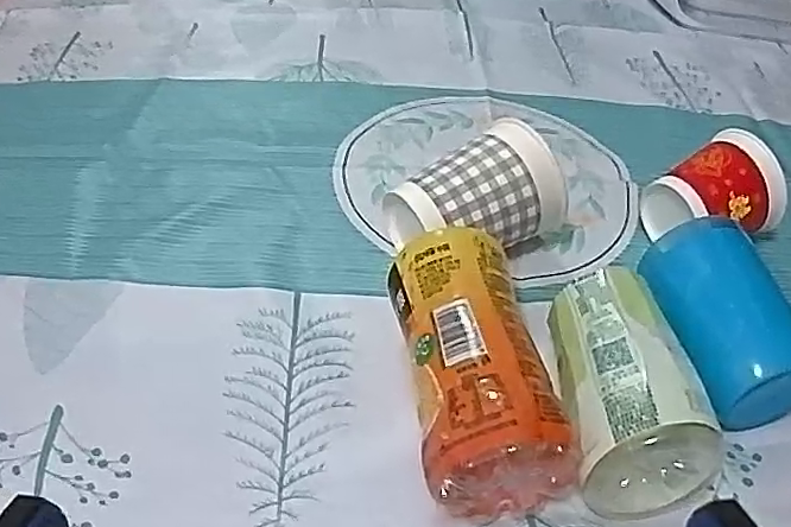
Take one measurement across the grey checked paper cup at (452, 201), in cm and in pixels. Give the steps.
Physical span ≈ 11.2 cm
Opposite edges: (383, 223), (559, 168)
Span in the image = √((559 − 383)² + (223 − 168)²) = 184 px
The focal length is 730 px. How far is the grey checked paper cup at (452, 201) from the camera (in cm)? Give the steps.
Depth = focal length × physical span ÷ span in the image = 730 × 11.2 ÷ 184 = 44.4 cm
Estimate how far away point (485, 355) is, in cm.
32.3
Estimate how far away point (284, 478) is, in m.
0.347
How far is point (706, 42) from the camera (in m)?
0.734
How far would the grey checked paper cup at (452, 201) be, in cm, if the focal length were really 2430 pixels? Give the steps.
Depth = focal length × physical span ÷ span in the image = 2430 × 11.2 ÷ 184 = 147.9 cm
